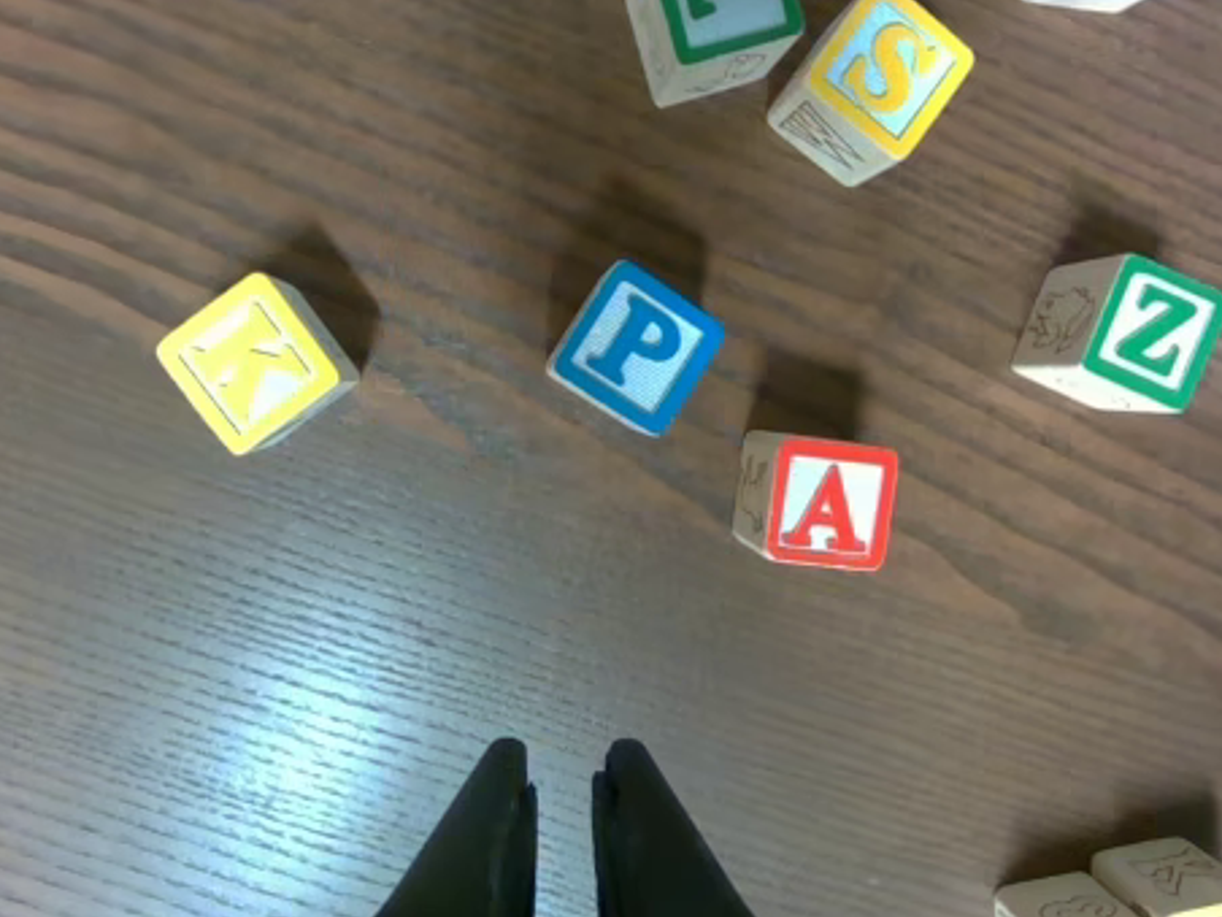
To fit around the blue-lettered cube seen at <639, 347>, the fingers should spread 1.2 inches.
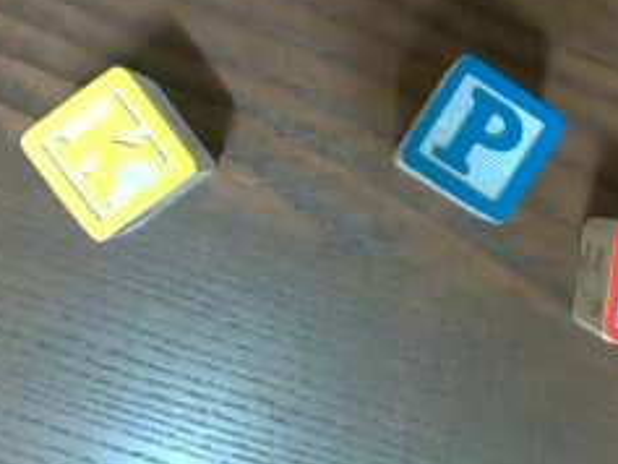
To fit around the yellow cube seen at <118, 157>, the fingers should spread 1.3 inches.
